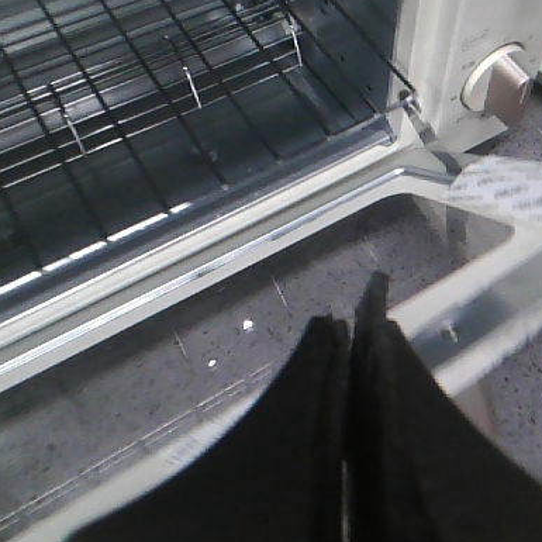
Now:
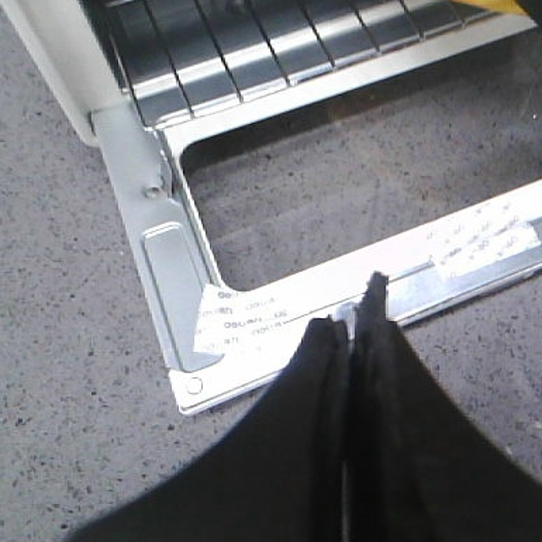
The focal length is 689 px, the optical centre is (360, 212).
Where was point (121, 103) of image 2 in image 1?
out of view
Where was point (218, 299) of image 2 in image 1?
out of view
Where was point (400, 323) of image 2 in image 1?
out of view
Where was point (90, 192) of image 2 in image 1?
out of view
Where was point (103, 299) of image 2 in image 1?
out of view
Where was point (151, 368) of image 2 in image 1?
out of view
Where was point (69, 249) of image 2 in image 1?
out of view
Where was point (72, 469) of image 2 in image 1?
out of view
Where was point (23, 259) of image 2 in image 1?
out of view
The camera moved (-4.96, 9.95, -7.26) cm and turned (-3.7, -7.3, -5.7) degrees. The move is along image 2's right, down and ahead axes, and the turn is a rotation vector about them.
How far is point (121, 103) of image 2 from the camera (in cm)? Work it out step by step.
Match in image 1: out of view, so can't triangulate
Depth by eye ≈ 34.9 cm
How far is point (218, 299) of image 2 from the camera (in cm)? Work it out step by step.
Match in image 1: out of view, so can't triangulate
Depth by eye ≈ 29.8 cm
